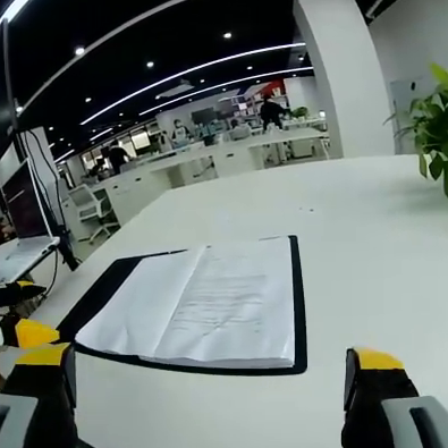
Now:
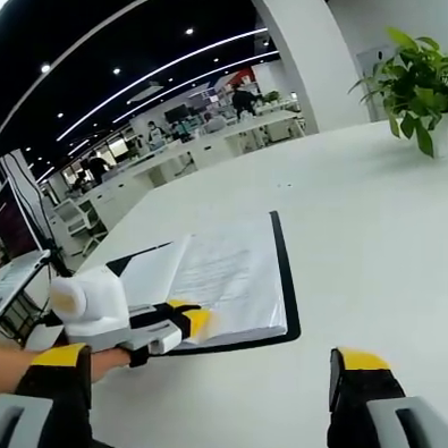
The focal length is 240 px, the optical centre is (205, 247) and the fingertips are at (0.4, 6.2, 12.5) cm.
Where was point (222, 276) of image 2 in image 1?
[235, 296]
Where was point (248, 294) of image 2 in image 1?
[261, 320]
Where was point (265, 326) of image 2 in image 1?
[275, 357]
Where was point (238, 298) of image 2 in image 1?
[250, 323]
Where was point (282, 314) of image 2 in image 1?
[292, 346]
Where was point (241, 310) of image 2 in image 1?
[251, 335]
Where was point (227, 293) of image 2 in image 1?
[238, 315]
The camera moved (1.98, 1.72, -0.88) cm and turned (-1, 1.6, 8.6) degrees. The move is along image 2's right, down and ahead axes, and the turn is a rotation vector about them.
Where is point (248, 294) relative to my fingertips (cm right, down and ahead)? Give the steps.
Match in image 1: (261, 320)
Lens distortion: too large to triangulate
Depth ≈ 31.4 cm
Right of the camera ≈ 5.8 cm
Down from the camera ≈ 6.3 cm
From the fingertips = (right, down, depth) − fingertips = (5.8, 6.3, 31.4) − (0.4, 6.2, 12.5) = (5.4, 0.1, 18.9) cm
Between the fingers? no
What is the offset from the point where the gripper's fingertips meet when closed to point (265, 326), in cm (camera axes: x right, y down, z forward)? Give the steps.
Match in image 1: (275, 357)
Lens distortion: too large to triangulate
Depth ≈ 25.4 cm
Right of the camera ≈ 6.7 cm
Down from the camera ≈ 8.9 cm
From the fingertips = (right, down, depth) − fingertips = (6.7, 8.9, 25.4) − (0.4, 6.2, 12.5) = (6.3, 2.7, 12.9) cm
Between the fingers? no
